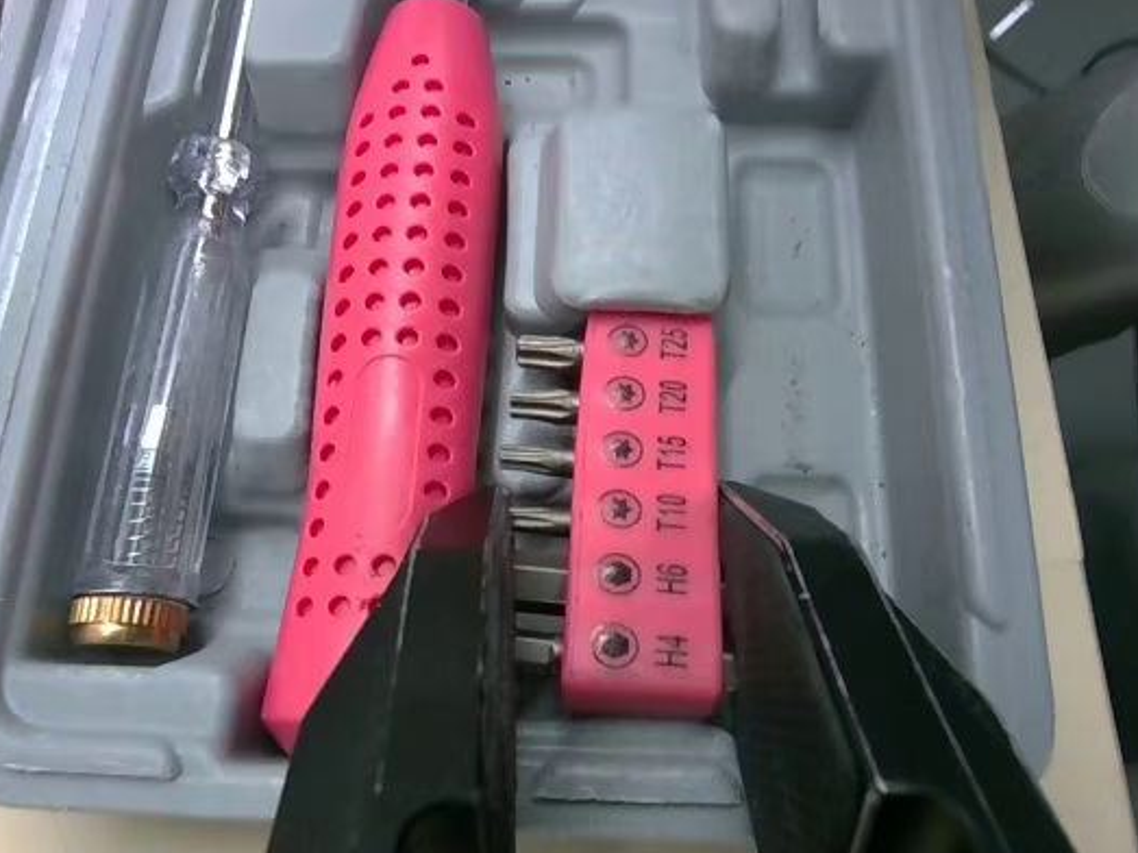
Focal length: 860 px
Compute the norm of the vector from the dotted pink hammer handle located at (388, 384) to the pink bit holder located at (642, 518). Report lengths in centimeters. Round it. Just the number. 3
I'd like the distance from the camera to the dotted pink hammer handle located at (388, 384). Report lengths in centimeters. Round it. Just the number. 10
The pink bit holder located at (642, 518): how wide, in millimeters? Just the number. 16
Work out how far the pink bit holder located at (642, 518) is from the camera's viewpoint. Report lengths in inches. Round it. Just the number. 4
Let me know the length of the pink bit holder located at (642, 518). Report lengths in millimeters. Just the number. 47
